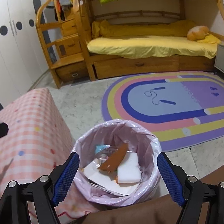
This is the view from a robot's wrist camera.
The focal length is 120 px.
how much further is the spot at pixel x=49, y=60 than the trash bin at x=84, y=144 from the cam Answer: 76.3 centimeters
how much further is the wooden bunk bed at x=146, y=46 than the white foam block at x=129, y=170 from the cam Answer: 69.5 centimeters
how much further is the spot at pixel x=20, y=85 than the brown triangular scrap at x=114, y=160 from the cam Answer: 98.2 centimeters
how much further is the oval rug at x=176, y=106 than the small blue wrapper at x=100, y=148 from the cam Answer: 37.3 centimeters
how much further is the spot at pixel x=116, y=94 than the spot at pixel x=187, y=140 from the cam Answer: 45.2 centimeters
